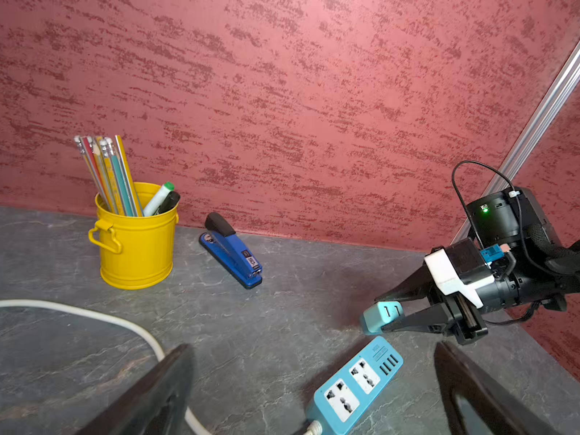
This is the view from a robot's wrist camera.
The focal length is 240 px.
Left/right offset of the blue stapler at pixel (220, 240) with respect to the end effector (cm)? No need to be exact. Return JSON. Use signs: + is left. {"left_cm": 17}
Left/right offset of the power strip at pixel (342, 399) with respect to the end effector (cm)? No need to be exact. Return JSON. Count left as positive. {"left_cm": -3}
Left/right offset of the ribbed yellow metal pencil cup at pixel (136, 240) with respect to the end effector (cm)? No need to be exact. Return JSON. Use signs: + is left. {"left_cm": 23}
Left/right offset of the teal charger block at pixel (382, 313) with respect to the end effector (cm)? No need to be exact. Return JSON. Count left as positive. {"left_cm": -9}
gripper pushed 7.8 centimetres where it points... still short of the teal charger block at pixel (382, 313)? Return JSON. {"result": true}
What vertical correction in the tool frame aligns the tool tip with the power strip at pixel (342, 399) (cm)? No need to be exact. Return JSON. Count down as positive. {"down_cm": 23}
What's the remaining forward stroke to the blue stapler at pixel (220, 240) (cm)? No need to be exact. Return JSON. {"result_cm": 31}
